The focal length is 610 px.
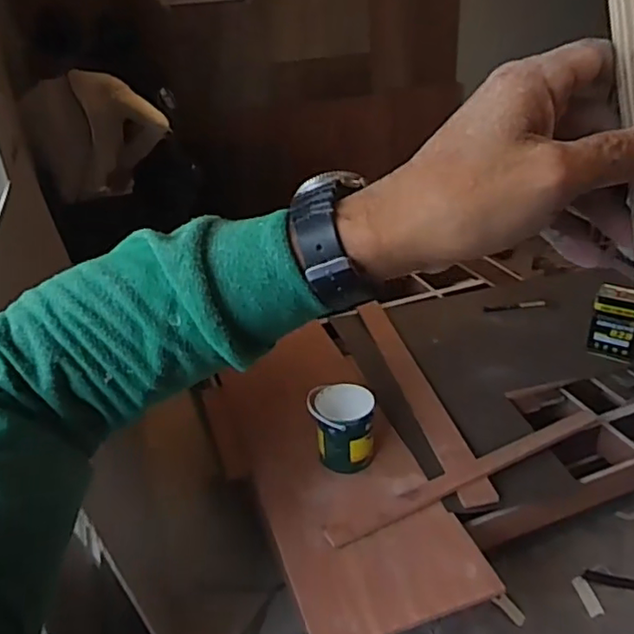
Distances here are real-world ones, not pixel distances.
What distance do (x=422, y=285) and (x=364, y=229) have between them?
8.868ft

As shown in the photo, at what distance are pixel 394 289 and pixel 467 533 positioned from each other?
1529 mm

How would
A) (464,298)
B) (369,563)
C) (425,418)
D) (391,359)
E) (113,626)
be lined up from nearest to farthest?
(113,626), (369,563), (425,418), (391,359), (464,298)

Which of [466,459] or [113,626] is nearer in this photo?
[113,626]

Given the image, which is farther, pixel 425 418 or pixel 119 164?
pixel 119 164

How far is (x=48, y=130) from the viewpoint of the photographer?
229.9cm

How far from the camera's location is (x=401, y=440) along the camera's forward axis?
6.249 feet

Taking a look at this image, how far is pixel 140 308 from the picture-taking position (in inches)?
11.92

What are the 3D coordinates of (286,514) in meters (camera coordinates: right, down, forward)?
(-0.081, 0.523, 1.605)

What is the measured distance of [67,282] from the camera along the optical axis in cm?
31.5

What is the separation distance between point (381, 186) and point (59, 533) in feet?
0.776

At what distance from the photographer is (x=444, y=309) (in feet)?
8.725

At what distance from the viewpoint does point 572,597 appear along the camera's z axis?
174.1 cm

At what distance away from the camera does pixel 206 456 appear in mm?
2414

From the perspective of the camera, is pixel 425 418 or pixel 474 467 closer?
pixel 474 467

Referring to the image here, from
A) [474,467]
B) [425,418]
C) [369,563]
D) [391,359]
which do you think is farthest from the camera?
[391,359]

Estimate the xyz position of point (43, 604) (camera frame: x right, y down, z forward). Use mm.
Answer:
(-129, 135, 287)

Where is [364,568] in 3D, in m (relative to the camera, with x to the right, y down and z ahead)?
(0.116, 0.619, 1.493)

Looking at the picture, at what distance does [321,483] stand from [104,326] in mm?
1448

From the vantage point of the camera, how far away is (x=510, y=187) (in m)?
0.248

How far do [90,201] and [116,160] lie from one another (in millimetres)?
198

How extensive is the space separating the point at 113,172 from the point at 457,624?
2052mm

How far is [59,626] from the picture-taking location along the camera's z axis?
1.241 metres
